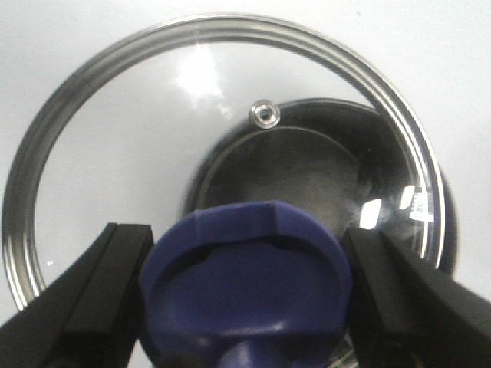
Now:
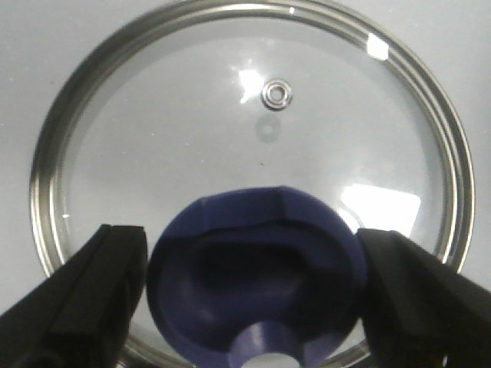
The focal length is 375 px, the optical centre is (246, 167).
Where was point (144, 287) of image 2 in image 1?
on the gripper
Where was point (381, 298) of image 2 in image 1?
on the gripper
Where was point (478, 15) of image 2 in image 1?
[104, 159]
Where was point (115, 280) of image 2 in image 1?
on the gripper
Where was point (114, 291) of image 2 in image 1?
on the gripper
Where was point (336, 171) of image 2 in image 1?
[54, 251]
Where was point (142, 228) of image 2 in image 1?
on the gripper
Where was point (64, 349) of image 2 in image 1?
on the gripper
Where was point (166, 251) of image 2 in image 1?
on the gripper
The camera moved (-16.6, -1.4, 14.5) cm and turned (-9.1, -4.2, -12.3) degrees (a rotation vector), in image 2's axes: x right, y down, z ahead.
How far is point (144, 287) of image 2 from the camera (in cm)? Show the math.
In image 1: it moves with the camera, so can't triangulate
Depth by eye ≈ 9.9 cm
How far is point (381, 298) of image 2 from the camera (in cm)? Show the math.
In image 1: it moves with the camera, so can't triangulate
Depth by eye ≈ 8.4 cm
